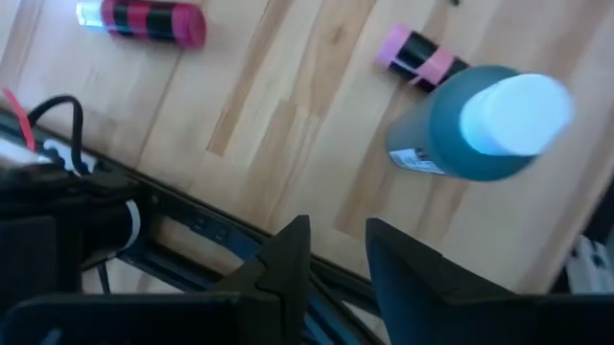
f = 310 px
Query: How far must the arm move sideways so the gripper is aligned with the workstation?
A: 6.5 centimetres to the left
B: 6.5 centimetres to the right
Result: A
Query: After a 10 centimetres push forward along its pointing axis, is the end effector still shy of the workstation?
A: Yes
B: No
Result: A
